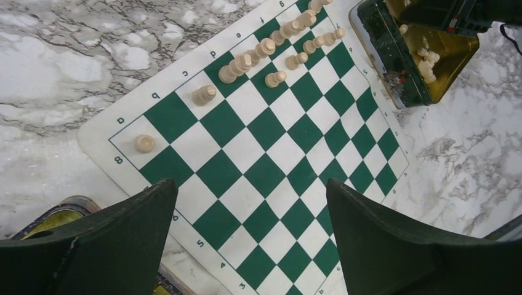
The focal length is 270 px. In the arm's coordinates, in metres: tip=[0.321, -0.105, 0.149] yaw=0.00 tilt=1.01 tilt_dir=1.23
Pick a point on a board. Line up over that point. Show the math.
Board: pixel (250, 150)
Where the gripper would land: (193, 176)
Offset right in the image ≈ 0.062 m
Offset up in the image ≈ 0.026 m
Image right, in the arm's axes = (cos(yaw), sin(yaw)) = (cos(0.00), sin(0.00)) = (1.000, 0.000)
Image up, in the arm's axes = (-sin(yaw), cos(yaw)) = (0.000, 1.000)
Move = offset right × image right + offset up × image up = 0.062 × (1.000, 0.000) + 0.026 × (0.000, 1.000) = (0.062, 0.026) m
Target = tip + move = (0.321, -0.105) + (0.062, 0.026) = (0.383, -0.079) m
Length of the move = √(0.062² + 0.026²) = 0.067 m
Lined up already (within 0.02 m)? 0.067 ≥ 0.02, so no
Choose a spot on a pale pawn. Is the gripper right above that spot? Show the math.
Pale pawn: pixel (298, 59)
Where the gripper would land: (193, 176)
Offset right in the image ≈ 0.109 m
Offset up in the image ≈ 0.128 m
Image right, in the arm's axes = (cos(yaw), sin(yaw)) = (cos(0.00), sin(0.00)) = (1.000, 0.000)
Image up, in the arm's axes = (-sin(yaw), cos(yaw)) = (0.000, 1.000)
Move = offset right × image right + offset up × image up = 0.109 × (1.000, 0.000) + 0.128 × (0.000, 1.000) = (0.109, 0.128) m
Target = tip + move = (0.321, -0.105) + (0.109, 0.128) = (0.430, 0.023) m
Length of the move = √(0.109² + 0.128²) = 0.168 m
Lined up (within 0.02 m)? 0.168 ≥ 0.02, so no
